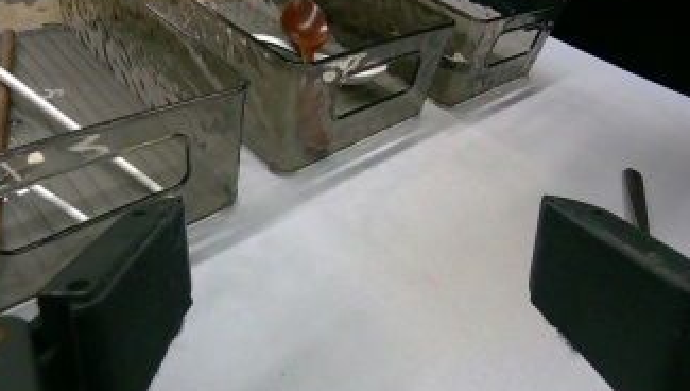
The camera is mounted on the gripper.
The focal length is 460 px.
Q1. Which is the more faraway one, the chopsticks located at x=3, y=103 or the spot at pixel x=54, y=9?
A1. The spot at pixel x=54, y=9 is the farther one.

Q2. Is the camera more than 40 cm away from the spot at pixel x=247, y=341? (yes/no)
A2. No.

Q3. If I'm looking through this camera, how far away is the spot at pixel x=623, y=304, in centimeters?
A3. That's 7.7 cm.

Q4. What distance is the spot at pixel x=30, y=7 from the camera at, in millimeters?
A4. Maybe 347 mm.

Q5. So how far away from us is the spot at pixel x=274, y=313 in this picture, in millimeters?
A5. It's about 213 mm away.

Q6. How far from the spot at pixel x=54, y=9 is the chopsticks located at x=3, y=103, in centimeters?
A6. My estimate is 13.2 cm.

